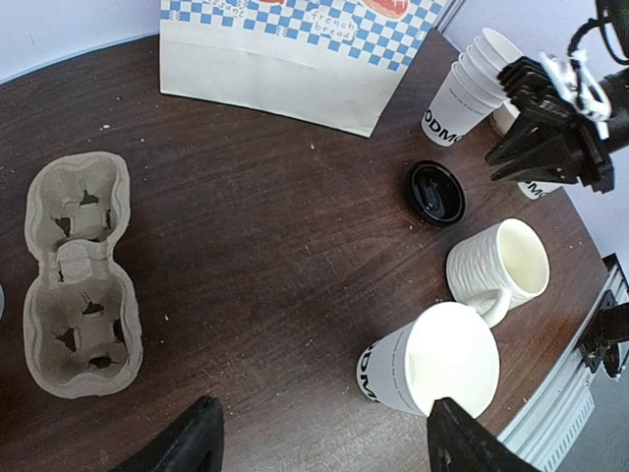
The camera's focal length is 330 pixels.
What's the depth to the spot at (320, 274)? Tell me briefly. Answer: Roughly 0.32 m from the viewpoint.
distance camera the spot at (482, 145)
Tell me briefly. Answer: That's 0.51 m.
How far back from the lens is the spot at (226, 104)? Tell me briefly. Answer: Its depth is about 0.37 m.
Along the viewing direction, how far away is the spot at (140, 45)? Tell me briefly. Answer: Roughly 0.37 m.
